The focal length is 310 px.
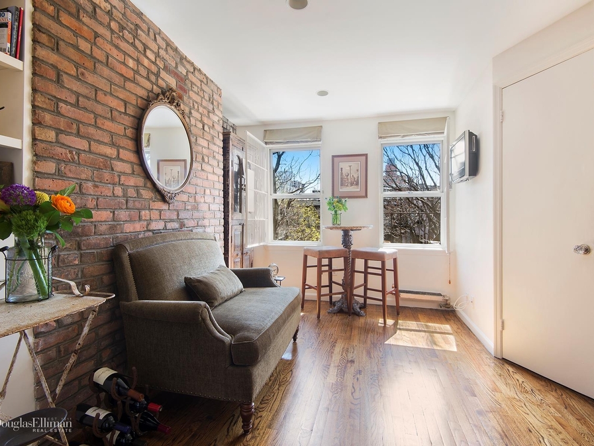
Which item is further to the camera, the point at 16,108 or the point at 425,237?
the point at 425,237

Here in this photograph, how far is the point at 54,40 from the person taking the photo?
59.3 inches

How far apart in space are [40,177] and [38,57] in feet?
1.83

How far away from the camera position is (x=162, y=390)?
71.0 inches

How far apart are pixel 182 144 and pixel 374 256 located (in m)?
2.29

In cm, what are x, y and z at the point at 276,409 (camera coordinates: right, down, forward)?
(-12, 112, 186)

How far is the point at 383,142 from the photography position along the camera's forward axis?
4.20 m

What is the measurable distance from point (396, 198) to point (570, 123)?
2256 millimetres

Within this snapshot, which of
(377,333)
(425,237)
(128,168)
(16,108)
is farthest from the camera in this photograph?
(425,237)

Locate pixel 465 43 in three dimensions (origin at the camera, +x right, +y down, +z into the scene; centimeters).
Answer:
(133, -142, 247)

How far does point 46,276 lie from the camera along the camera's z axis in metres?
1.27

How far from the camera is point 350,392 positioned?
2.03 metres

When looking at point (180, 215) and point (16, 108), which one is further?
point (180, 215)

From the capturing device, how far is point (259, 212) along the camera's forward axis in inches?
172

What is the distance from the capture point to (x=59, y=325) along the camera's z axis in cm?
154

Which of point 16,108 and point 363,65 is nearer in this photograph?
point 16,108

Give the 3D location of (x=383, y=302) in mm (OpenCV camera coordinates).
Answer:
(959, 879, 3430)

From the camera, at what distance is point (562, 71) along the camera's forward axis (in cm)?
212

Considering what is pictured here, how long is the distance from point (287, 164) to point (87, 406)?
3.70 metres

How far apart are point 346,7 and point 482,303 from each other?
8.99 feet

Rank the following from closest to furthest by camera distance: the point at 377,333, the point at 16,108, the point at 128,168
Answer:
the point at 16,108 → the point at 128,168 → the point at 377,333

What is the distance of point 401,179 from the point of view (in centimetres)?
426

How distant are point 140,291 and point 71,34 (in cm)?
144
